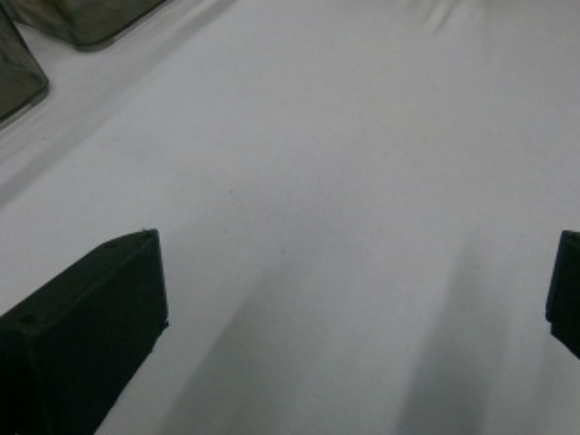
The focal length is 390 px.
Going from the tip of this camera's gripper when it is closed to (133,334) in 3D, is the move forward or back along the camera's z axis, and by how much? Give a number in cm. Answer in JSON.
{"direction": "back", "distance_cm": 3.4}

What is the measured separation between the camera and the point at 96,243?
13.7 centimetres

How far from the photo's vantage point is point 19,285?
0.13m

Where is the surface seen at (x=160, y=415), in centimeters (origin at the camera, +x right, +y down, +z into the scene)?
(-3.4, 5.3, 10.8)

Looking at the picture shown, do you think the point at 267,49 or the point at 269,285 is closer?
the point at 269,285

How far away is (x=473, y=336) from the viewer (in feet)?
0.38

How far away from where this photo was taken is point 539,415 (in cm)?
10.4

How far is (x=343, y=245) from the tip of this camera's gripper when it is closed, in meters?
0.02

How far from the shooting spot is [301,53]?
7.56 inches

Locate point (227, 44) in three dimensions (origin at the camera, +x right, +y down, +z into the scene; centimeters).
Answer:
(-3.0, -8.5, 19.6)

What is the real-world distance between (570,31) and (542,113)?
76 mm

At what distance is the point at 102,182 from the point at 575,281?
150mm

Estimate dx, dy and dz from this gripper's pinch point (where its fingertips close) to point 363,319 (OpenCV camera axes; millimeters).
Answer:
(4, 24, 8)

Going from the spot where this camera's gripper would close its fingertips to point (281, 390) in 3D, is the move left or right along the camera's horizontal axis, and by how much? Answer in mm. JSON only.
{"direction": "left", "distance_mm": 21}

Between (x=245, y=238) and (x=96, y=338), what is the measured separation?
0.07m

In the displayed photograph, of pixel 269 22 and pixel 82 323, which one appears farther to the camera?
pixel 269 22

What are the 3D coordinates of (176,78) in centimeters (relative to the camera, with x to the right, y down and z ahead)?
(-5.1, -6.3, 18.3)

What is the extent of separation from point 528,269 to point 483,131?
0.07 m

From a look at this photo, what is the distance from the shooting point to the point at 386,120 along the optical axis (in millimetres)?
167

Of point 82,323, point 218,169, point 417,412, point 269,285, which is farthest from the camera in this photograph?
point 218,169

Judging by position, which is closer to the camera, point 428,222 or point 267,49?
point 428,222

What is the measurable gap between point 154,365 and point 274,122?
0.336ft

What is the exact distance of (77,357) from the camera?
0.210 ft

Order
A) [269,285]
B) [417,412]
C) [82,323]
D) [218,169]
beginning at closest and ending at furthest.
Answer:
[82,323] < [417,412] < [269,285] < [218,169]

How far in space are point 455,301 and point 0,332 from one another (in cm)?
11.4

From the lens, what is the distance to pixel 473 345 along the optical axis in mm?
115

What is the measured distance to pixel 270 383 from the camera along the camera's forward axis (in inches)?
4.38
